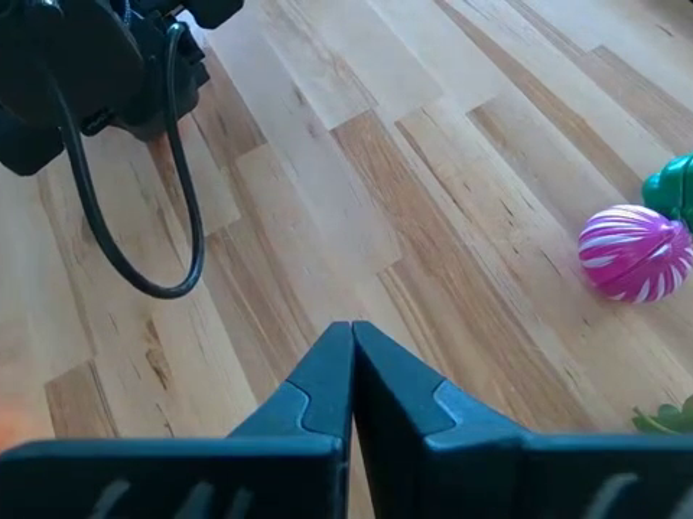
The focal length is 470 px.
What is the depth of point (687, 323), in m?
0.262
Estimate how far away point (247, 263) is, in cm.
32.8
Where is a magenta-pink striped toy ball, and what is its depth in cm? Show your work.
Position in the image: (634, 244)
Endpoints: (636, 206), (636, 302)
Size in pixels = 302 - 206 = 96 px
True size ≈ 5.2 cm
Distance from the camera = focal length × true size / size in pixels = 470 × 5.2 / 96 = 25.5 cm
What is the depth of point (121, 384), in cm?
31.4
